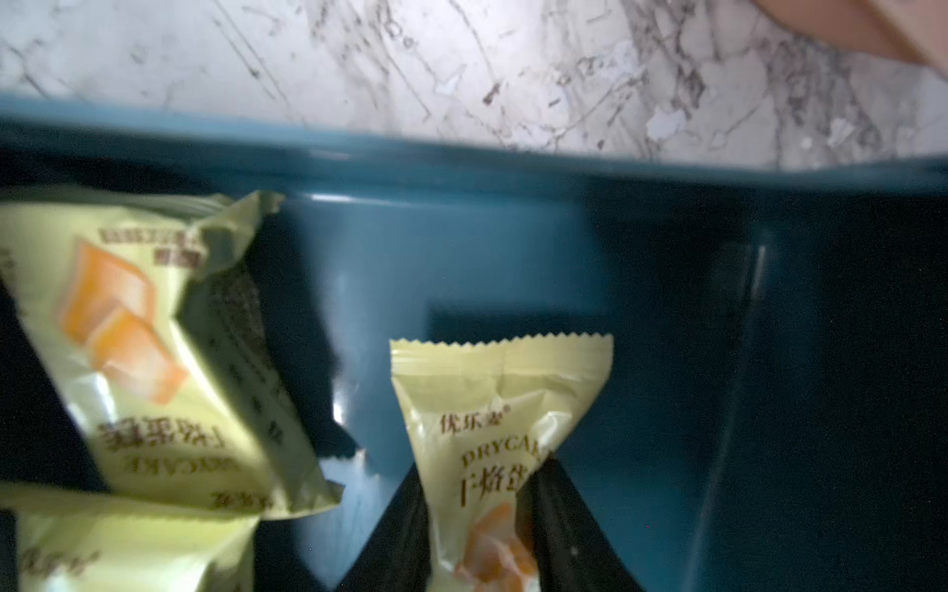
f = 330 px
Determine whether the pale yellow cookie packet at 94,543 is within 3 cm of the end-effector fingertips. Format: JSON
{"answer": false}
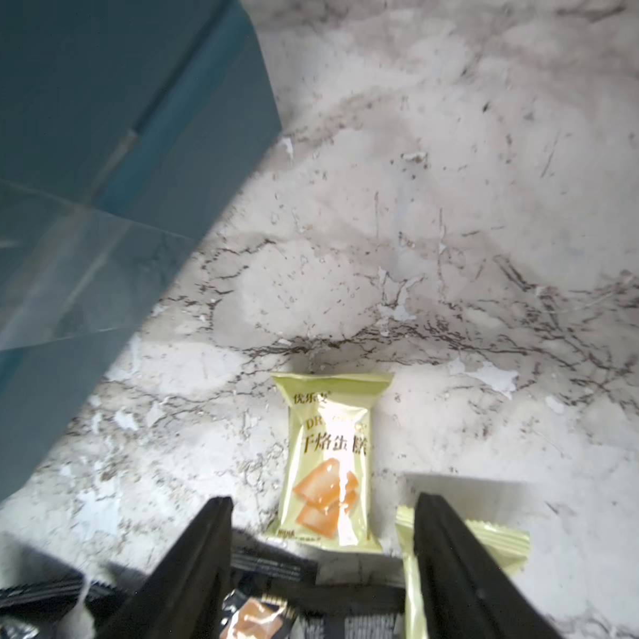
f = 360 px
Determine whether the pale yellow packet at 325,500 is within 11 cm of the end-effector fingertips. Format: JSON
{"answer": true}
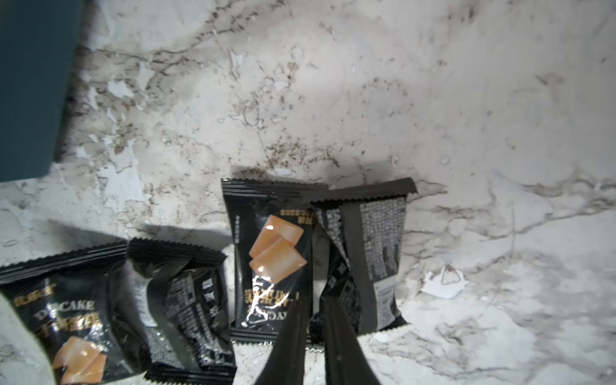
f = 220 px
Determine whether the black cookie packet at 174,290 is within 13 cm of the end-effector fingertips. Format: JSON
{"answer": true}
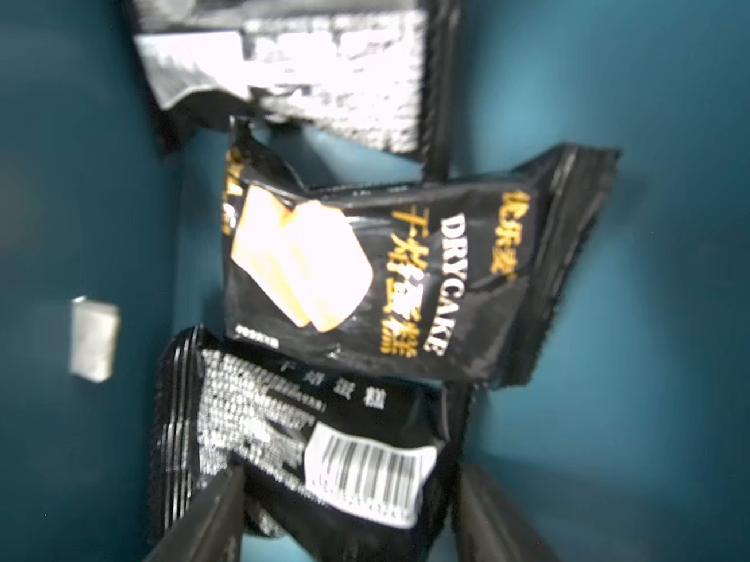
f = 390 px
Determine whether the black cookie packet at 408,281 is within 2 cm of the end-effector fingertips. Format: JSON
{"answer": false}
